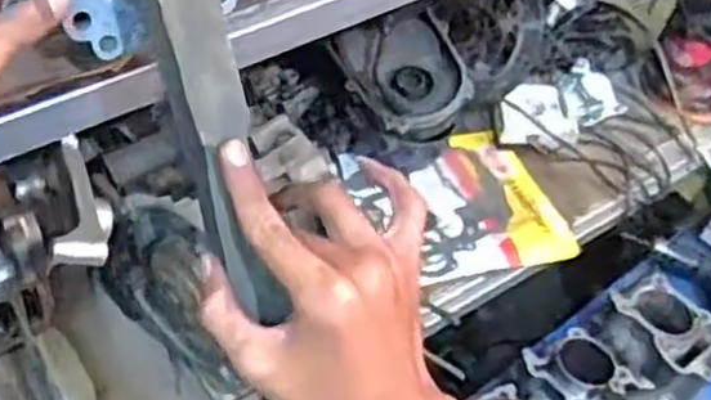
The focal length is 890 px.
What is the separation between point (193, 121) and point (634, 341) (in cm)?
80.7

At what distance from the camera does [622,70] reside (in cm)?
141.2

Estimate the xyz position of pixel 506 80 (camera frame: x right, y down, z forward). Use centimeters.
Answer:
(21.1, -17.3, 130.7)

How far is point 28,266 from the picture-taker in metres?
0.813

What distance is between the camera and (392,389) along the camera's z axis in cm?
42.0

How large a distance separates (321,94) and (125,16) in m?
0.787

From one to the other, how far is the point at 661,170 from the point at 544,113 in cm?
18.9

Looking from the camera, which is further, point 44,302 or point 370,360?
point 44,302

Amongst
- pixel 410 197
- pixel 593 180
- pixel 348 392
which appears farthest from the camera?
pixel 593 180

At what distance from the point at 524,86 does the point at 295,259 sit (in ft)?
3.102

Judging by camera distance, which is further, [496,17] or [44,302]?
[496,17]

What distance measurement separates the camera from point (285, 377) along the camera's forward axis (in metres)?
0.411

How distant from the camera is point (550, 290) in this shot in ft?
4.960

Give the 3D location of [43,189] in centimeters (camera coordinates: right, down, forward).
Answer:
(-36.1, -1.0, 98.9)

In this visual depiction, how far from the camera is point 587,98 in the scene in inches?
51.32

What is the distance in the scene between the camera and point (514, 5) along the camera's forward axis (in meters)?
1.263

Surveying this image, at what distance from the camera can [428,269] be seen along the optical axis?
1142mm

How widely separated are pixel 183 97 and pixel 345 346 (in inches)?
5.30

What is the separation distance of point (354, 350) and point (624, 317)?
76.6 cm

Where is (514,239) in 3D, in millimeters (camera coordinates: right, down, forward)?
(195, 47, 1181)

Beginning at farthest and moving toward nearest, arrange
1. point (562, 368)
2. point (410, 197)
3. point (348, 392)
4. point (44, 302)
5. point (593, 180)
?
point (593, 180) > point (562, 368) > point (44, 302) > point (410, 197) > point (348, 392)

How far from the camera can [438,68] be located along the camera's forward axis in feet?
3.811

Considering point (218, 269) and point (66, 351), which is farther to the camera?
point (66, 351)
